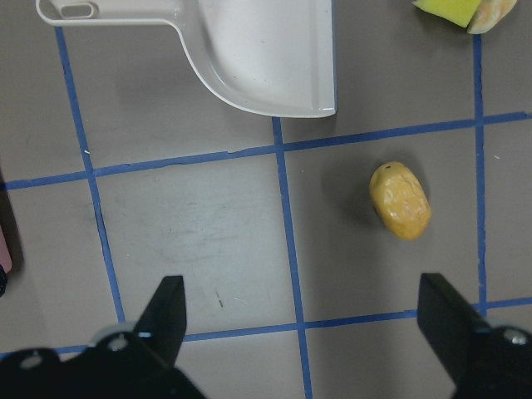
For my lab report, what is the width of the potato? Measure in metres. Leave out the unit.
0.056
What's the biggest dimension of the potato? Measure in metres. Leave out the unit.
0.089
